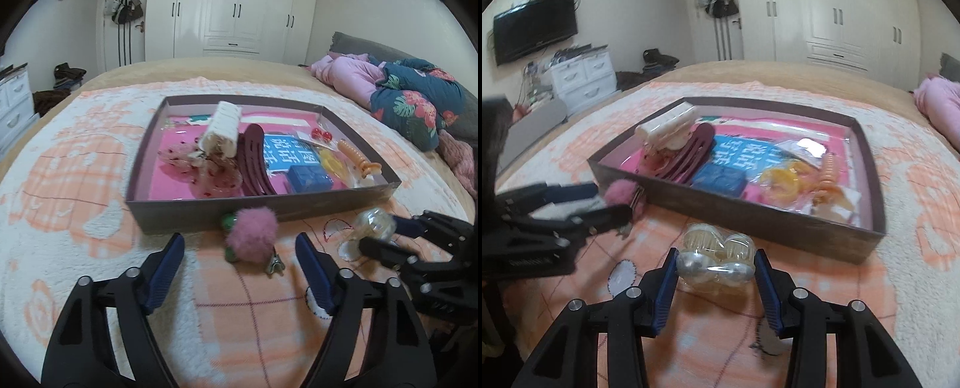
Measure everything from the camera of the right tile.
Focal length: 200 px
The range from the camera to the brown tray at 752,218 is 14.0cm.
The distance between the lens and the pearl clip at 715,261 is 10.0cm.
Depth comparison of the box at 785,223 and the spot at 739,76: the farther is the spot at 739,76.
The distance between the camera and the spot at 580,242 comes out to 10.0cm.
